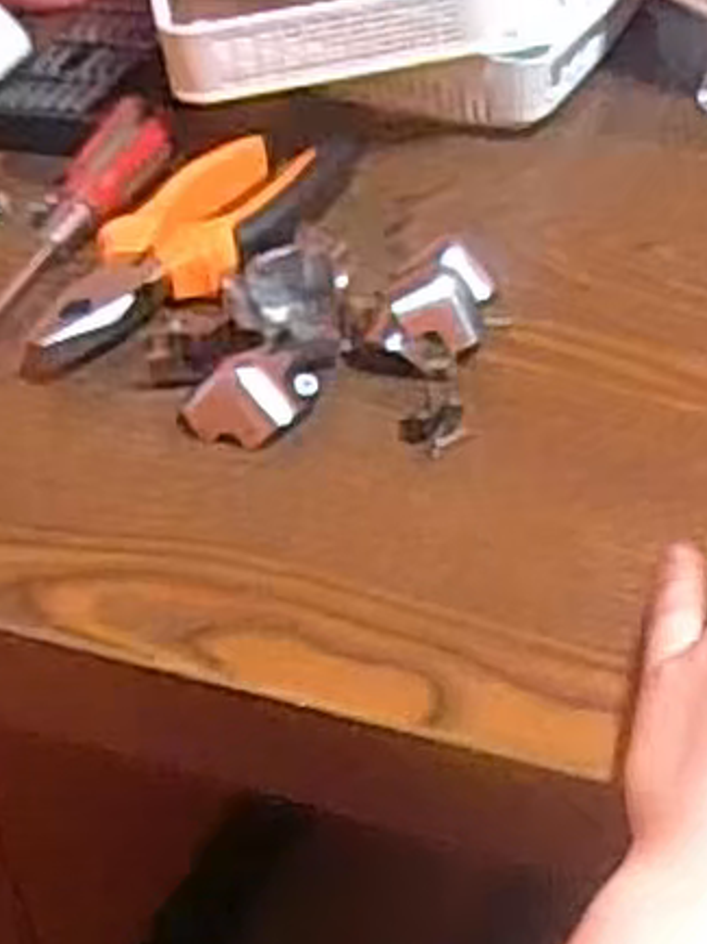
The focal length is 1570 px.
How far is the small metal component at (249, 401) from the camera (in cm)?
45.7
